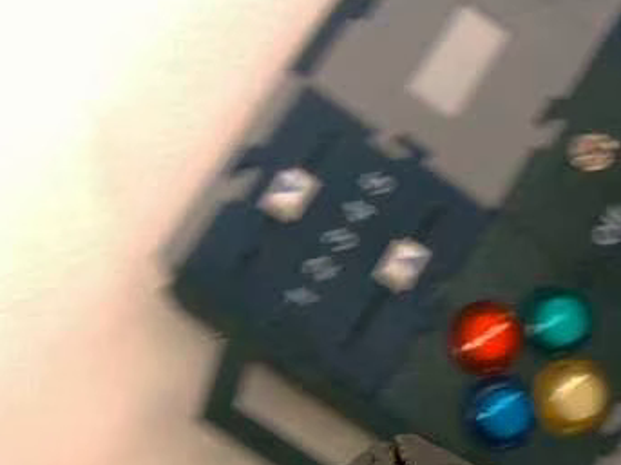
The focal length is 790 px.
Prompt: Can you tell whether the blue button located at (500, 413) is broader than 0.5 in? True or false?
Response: true

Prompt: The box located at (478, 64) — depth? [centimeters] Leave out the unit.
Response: 34.8

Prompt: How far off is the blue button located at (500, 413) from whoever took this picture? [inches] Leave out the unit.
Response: 12.9

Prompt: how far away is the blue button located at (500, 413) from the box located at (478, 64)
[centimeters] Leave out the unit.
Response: 15.5

